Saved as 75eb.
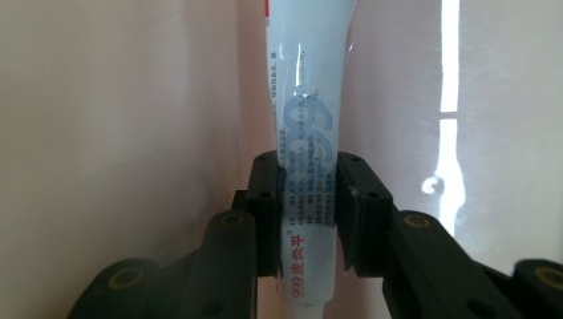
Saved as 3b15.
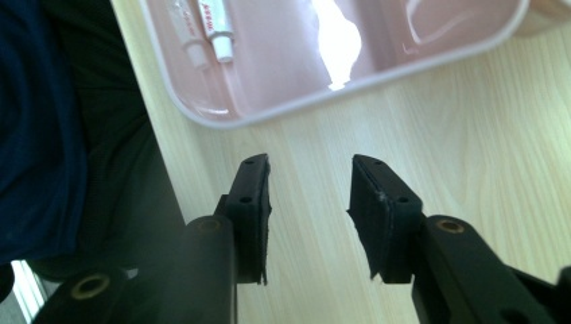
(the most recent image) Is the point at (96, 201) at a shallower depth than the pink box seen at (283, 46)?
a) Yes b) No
b
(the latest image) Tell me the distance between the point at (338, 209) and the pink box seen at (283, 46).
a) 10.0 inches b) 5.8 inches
b
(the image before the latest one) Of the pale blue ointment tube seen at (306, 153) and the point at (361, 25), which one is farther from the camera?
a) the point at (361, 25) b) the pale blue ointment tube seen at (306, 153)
a
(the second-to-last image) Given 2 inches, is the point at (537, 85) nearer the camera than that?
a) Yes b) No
b
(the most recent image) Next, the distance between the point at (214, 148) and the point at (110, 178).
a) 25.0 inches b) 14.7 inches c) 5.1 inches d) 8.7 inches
c
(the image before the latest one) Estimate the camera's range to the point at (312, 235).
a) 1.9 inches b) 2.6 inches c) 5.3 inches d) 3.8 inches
d
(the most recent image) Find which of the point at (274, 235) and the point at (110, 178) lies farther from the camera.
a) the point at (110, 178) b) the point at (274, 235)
a
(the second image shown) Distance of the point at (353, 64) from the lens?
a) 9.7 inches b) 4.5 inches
a
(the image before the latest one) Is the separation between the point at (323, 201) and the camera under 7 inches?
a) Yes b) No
a
